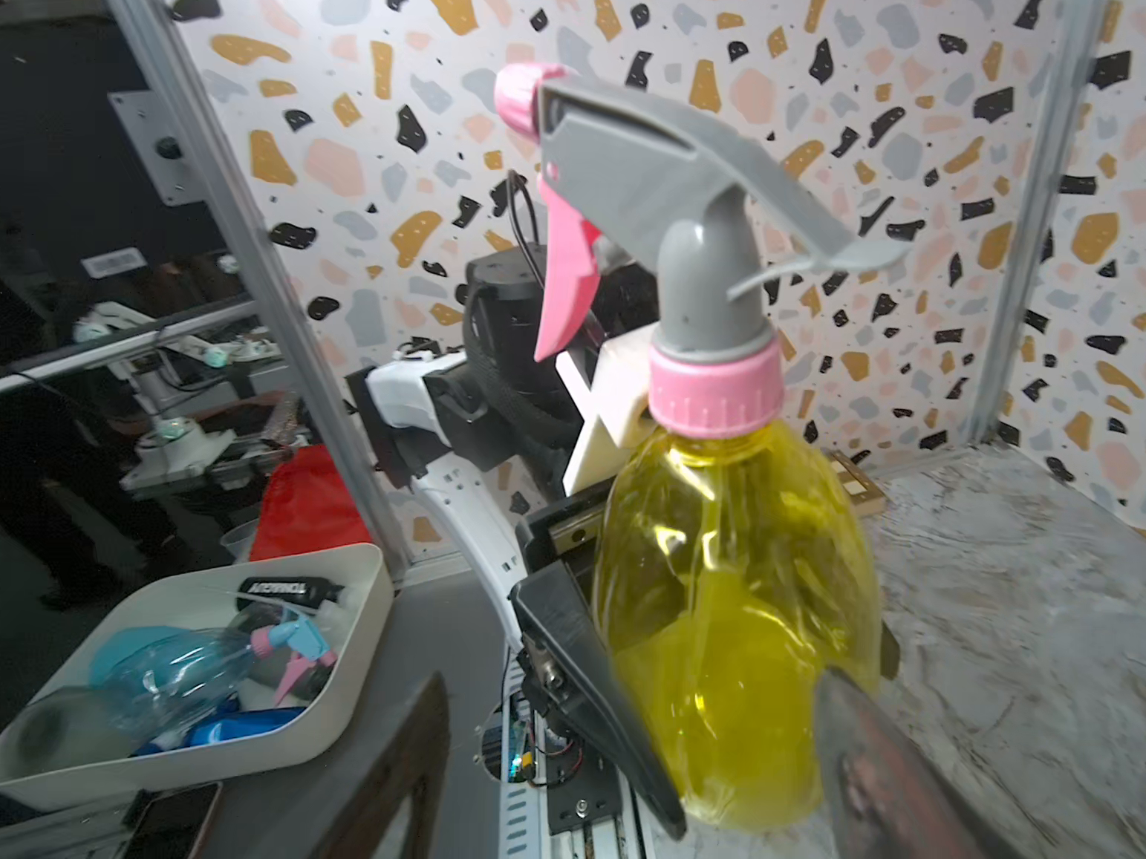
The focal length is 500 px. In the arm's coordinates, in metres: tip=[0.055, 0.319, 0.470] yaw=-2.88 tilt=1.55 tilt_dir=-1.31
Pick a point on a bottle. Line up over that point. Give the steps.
Bottle: at (728, 526)
Spot straight below the gripper: below the picture
Gap right in the picture: about 0.023 m
Gap up in the picture: about 0.031 m
Picture right, in the arm's axes = (cos(yaw), sin(yaw)) = (cos(-2.88), sin(-2.88)) = (-0.966, -0.259)
Picture up, in the arm's axes = (-sin(yaw), cos(yaw)) = (0.259, -0.966)
Move = gap right * picture right + gap up * picture up = 0.023 * (-0.966, -0.259) + 0.031 * (0.259, -0.966) = (-0.014, -0.036) m
Goal = tip + move = (0.055, 0.319) + (-0.014, -0.036) = (0.041, 0.283) m
Distance to move = sqrt((-0.014)^2 + (-0.036)^2) = 0.039 m
Lined up before the move (within 0.02 m)? 0.039 >= 0.02, so no
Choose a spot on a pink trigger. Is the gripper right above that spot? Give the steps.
Pink trigger: at (570, 288)
Spot straight below the gripper: below the picture
Gap right in the picture: about -0.011 m
Gap up in the picture: about 0.075 m
Picture right, in the arm's axes = (cos(yaw), sin(yaw)) = (cos(-2.88), sin(-2.88)) = (-0.966, -0.259)
Picture up, in the arm's axes = (-sin(yaw), cos(yaw)) = (0.259, -0.966)
Move = gap right * picture right + gap up * picture up = -0.011 * (-0.966, -0.259) + 0.075 * (0.259, -0.966) = (0.030, -0.070) m
Goal = tip + move = (0.055, 0.319) + (0.030, -0.070) = (0.085, 0.249) m
Distance to move = sqrt(0.030^2 + (-0.070)^2) = 0.076 m
Lined up (within 0.02 m)? 0.076 >= 0.02, so no
